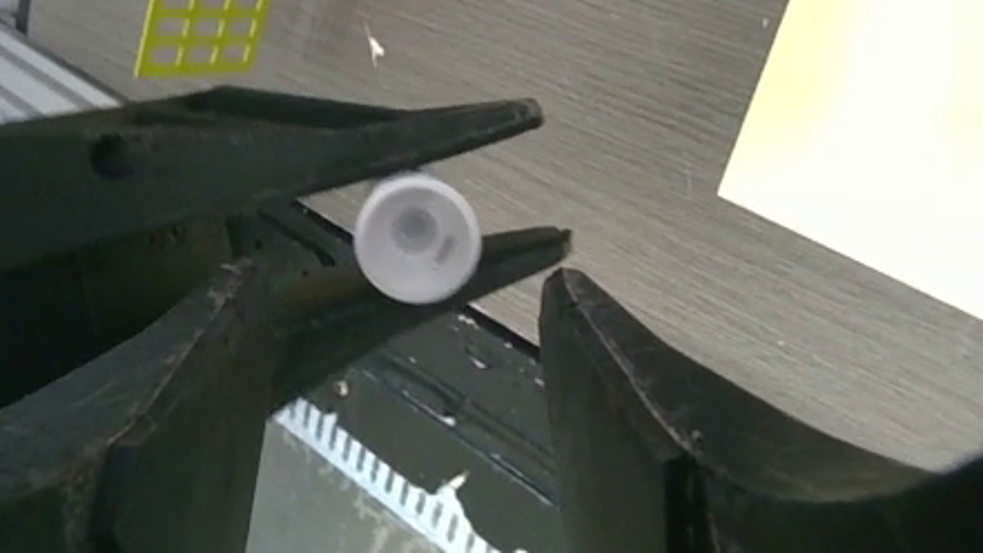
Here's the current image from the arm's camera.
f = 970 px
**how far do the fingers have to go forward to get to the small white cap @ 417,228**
1.3 centimeters

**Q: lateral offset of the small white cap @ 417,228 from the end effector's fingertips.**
0.2 centimeters right

